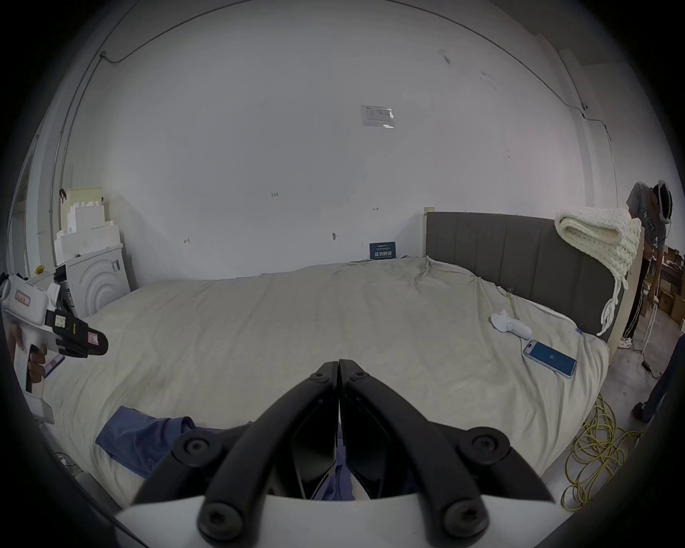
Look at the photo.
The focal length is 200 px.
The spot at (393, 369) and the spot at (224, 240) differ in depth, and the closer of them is the spot at (393, 369).
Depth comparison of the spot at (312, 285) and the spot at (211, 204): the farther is the spot at (211, 204).
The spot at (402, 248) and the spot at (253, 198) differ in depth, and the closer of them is the spot at (253, 198).
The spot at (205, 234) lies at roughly 1075 mm from the camera.
